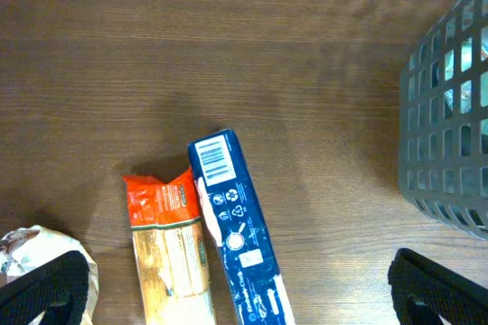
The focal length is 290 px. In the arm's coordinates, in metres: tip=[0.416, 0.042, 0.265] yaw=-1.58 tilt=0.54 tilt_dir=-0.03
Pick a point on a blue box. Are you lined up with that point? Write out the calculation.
Blue box: at (233, 236)
Where the gripper would land: (243, 212)
Offset right in the picture ≈ -0.010 m
Offset up in the picture ≈ -0.023 m
Picture right, in the arm's axes = (cos(yaw), sin(yaw)) = (cos(-1.58), sin(-1.58)) = (-0.009, -1.000)
Picture up, in the arm's axes = (-sin(yaw), cos(yaw)) = (1.000, -0.009)
Move = offset right × picture right + offset up × picture up = -0.010 × (-0.009, -1.000) + (-0.023) × (1.000, -0.009) = (-0.023, 0.010) m
Target = tip + move = (0.416, 0.042) + (-0.023, 0.010) = (0.393, 0.052) m
Distance to move = √((-0.023)² + 0.010²) = 0.025 m
Lined up (within 0.02 m)? 0.025 ≥ 0.02, so no
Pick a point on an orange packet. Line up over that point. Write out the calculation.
Orange packet: at (171, 244)
Where the gripper would land: (243, 212)
Offset right in the picture ≈ -0.080 m
Offset up in the picture ≈ -0.038 m
Picture right, in the arm's axes = (cos(yaw), sin(yaw)) = (cos(-1.58), sin(-1.58)) = (-0.009, -1.000)
Picture up, in the arm's axes = (-sin(yaw), cos(yaw)) = (1.000, -0.009)
Move = offset right × picture right + offset up × picture up = -0.080 × (-0.009, -1.000) + (-0.038) × (1.000, -0.009) = (-0.037, 0.080) m
Target = tip + move = (0.416, 0.042) + (-0.037, 0.080) = (0.379, 0.122) m
Distance to move = √((-0.037)² + 0.080²) = 0.088 m
Lined up before the move (within 0.02 m)? 0.088 ≥ 0.02, so no
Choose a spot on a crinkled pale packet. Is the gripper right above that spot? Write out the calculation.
Crinkled pale packet: at (32, 257)
Where the gripper would land: (243, 212)
Offset right in the picture ≈ -0.226 m
Offset up in the picture ≈ -0.052 m
Picture right, in the arm's axes = (cos(yaw), sin(yaw)) = (cos(-1.58), sin(-1.58)) = (-0.009, -1.000)
Picture up, in the arm's axes = (-sin(yaw), cos(yaw)) = (1.000, -0.009)
Move = offset right × picture right + offset up × picture up = -0.226 × (-0.009, -1.000) + (-0.052) × (1.000, -0.009) = (-0.050, 0.226) m
Target = tip + move = (0.416, 0.042) + (-0.050, 0.226) = (0.366, 0.268) m
Distance to move = √((-0.050)² + 0.226²) = 0.231 m
Lined up (within 0.02 m)? 0.231 ≥ 0.02, so no
